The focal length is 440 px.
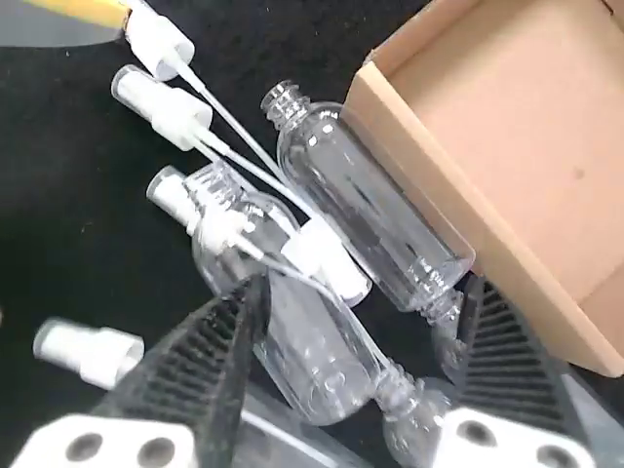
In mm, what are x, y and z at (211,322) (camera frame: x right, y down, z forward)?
(-23, 22, 108)

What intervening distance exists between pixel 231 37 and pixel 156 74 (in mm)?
44

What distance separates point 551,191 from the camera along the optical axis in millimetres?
226

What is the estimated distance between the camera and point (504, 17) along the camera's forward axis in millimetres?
230

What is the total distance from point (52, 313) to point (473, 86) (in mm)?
232

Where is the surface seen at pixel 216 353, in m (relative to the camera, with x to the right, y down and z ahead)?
(-0.020, 0.028, 0.100)

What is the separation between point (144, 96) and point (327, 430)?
17.6 cm

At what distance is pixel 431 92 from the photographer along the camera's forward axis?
225 millimetres

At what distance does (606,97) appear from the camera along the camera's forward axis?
0.232 m

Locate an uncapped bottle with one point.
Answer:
(366, 211)

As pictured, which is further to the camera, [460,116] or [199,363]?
[460,116]

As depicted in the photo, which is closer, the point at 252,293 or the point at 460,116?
the point at 252,293

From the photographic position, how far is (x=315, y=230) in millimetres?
193

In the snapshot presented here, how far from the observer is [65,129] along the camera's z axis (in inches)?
8.35

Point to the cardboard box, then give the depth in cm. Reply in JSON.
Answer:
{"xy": [517, 136], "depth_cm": 22.7}

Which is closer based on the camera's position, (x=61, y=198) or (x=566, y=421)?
(x=566, y=421)

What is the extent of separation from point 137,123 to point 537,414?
0.659 feet

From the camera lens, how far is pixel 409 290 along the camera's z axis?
0.185 meters

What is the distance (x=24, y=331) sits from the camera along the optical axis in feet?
0.669
